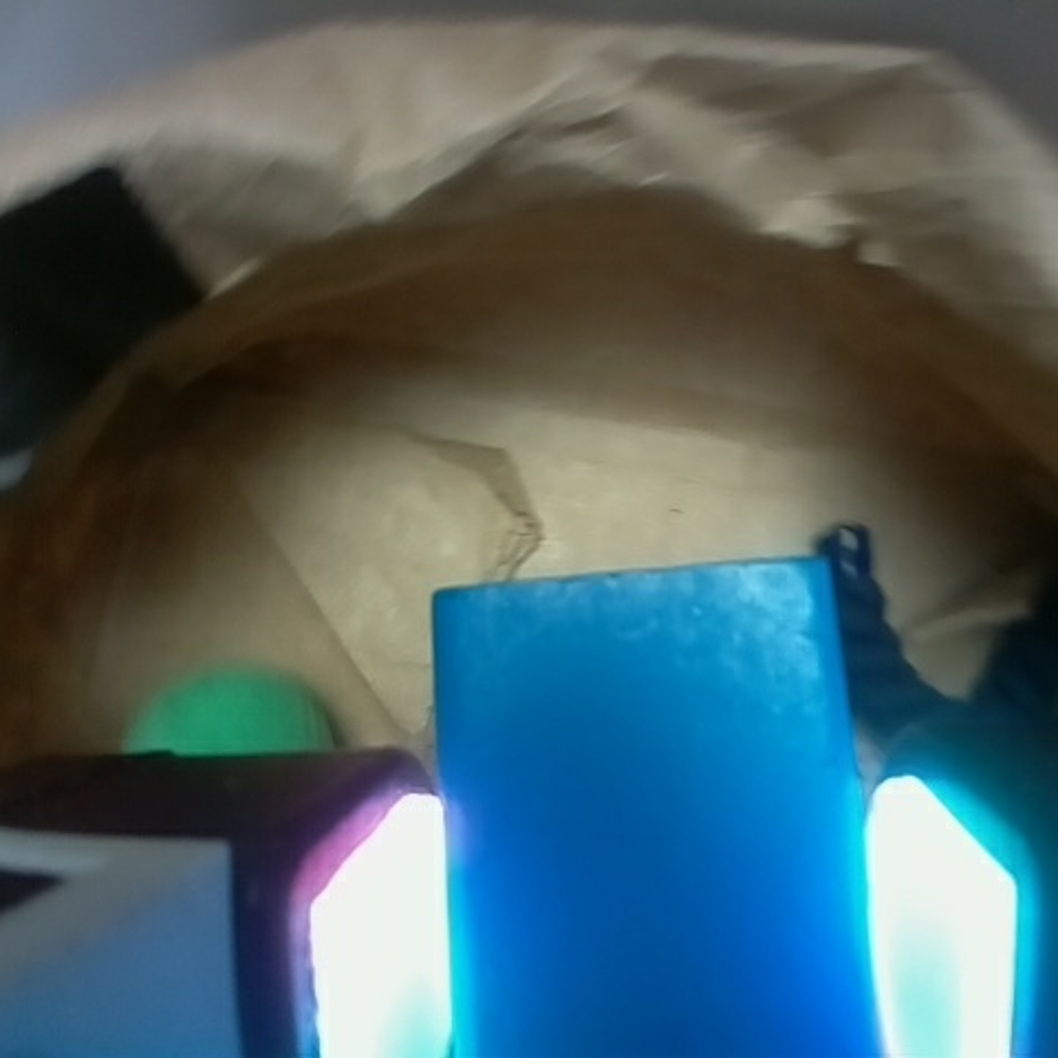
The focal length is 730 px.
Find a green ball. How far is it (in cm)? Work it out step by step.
Position in the image: (225, 710)
Edge pixels: (144, 711), (322, 711)
Apparent span = 322 − 144 = 178 px
Physical span ≈ 4.1 cm
Depth = focal length × physical span ÷ apparent span = 730 × 4.1 ÷ 178 = 16.8 cm
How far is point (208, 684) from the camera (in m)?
0.163
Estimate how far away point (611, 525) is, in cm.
17.8
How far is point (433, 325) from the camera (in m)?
0.169
